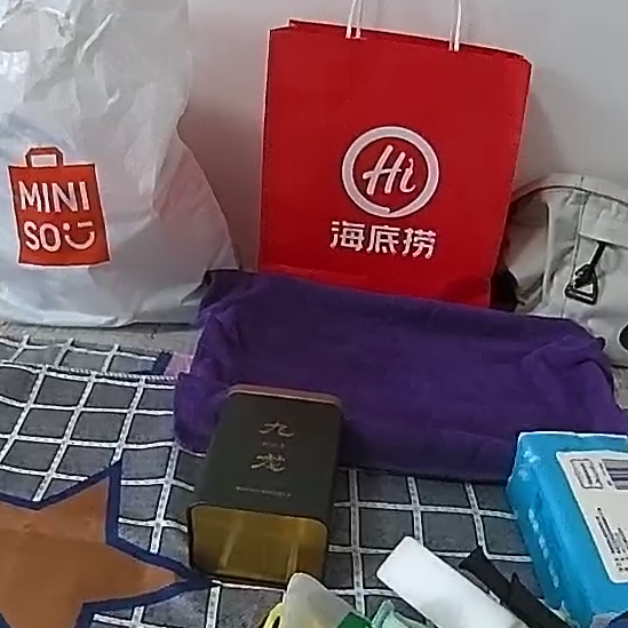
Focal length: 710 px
### If the image were rotated 180 degrees, which side would the blue tissue pack be on, right or left?
left

### Would the NumPy slice img[:, img.shape[1] // 2:] include the blue tissue pack?
yes

### Claim one: the white Miniso bag @ (80, 158) is bigger than the dark tin @ (269, 478). Claim two: the dark tin @ (269, 478) is bigger than the white Miniso bag @ (80, 158). Which claim is false, claim two or claim one?
claim two

### If the white Miniso bag @ (80, 158) slid sideways at a constant speed, which way, right or left, would get it out of the photo later?
right

